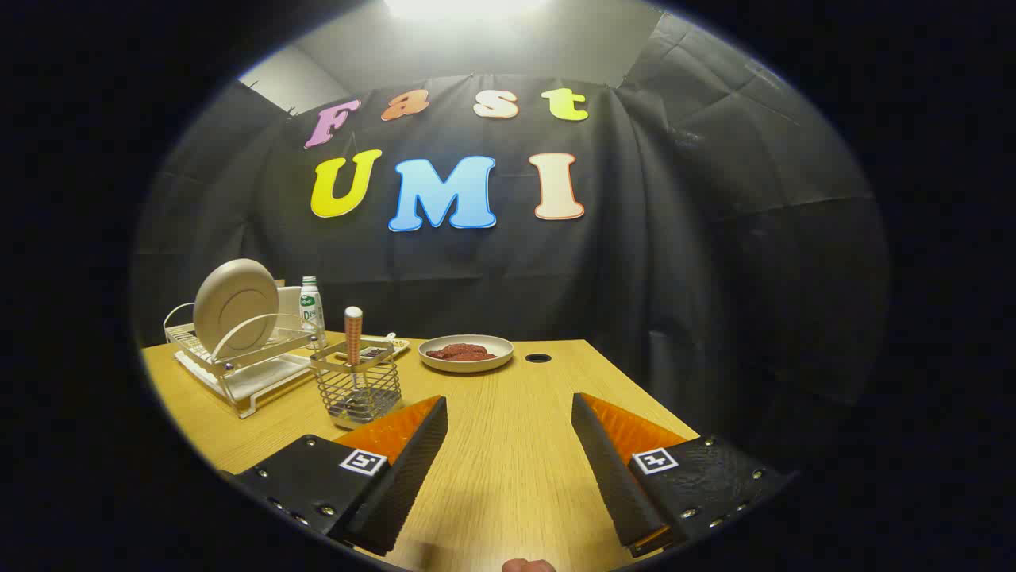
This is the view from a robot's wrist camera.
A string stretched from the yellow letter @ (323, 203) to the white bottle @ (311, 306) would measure 52.5 centimetres.
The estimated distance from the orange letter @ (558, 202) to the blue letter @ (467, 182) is 30.4 centimetres.
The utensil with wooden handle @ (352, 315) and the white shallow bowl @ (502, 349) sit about 40.6 centimetres from each other.
